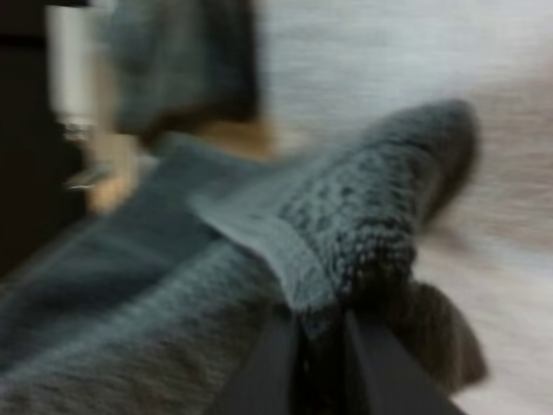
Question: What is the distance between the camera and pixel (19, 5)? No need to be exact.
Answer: 1074 millimeters

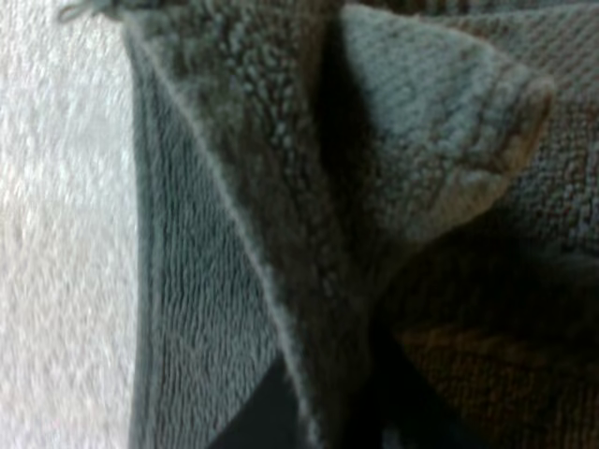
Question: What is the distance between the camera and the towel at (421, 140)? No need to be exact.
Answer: 92 millimeters

